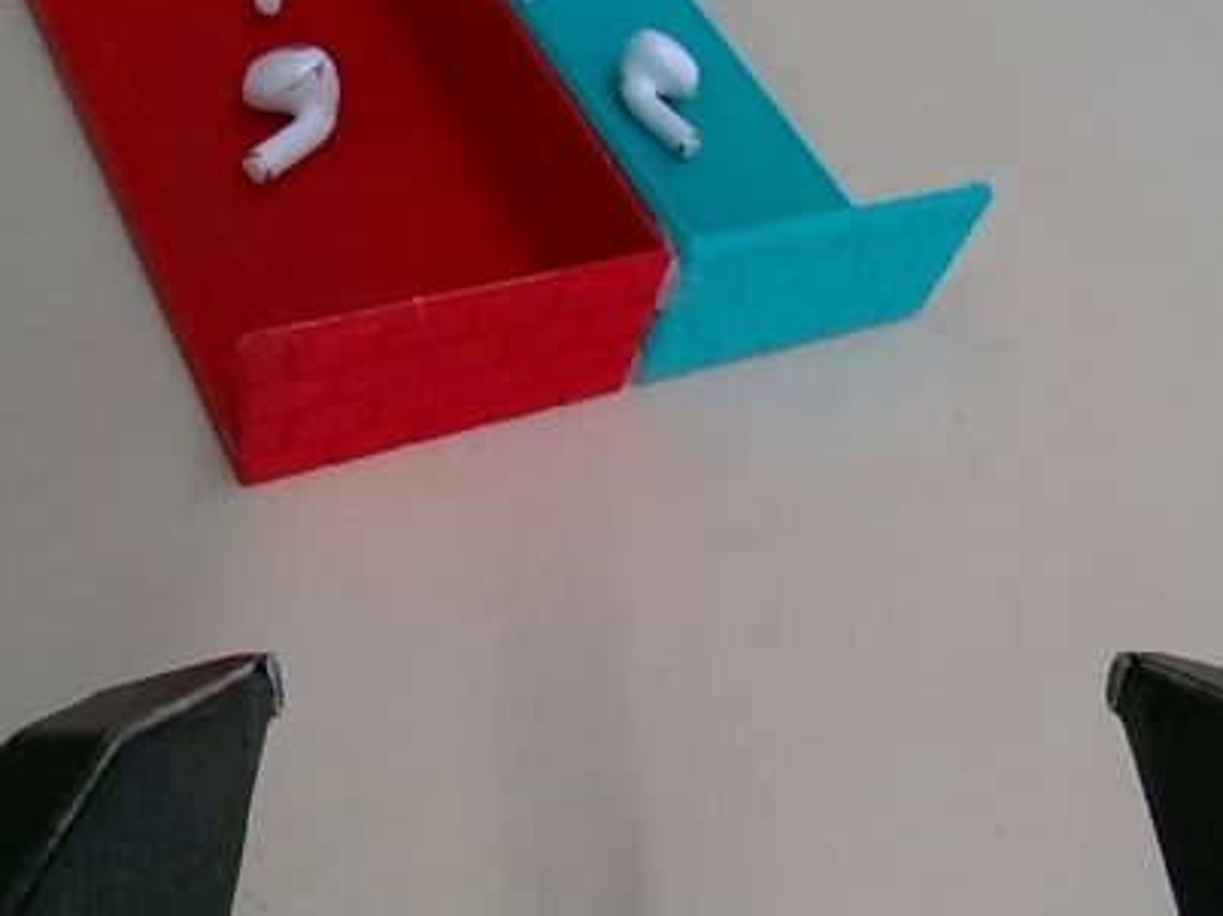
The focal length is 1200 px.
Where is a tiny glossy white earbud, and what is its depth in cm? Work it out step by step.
Pixel: (286, 83)
Edges: (291, 47), (291, 165)
Size in pixels = 165 - 47 = 118 px
True size ~ 2.5 cm
Distance from the camera = focal length * true size / size in pixels = 1200 * 2.5 / 118 = 25.4 cm
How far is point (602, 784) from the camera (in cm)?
19.0
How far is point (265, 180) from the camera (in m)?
0.23
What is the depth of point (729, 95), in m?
0.29
